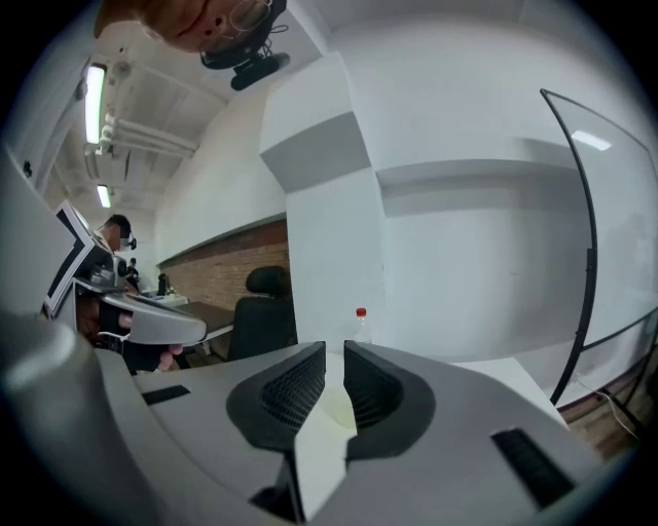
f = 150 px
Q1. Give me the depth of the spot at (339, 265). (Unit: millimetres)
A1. 557 millimetres

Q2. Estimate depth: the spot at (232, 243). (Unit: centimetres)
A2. 112 centimetres

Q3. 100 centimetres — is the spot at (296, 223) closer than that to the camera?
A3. Yes

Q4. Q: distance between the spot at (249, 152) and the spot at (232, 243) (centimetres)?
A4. 69 centimetres

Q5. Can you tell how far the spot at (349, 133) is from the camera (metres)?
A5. 0.41 metres

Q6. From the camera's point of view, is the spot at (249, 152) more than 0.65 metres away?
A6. Yes

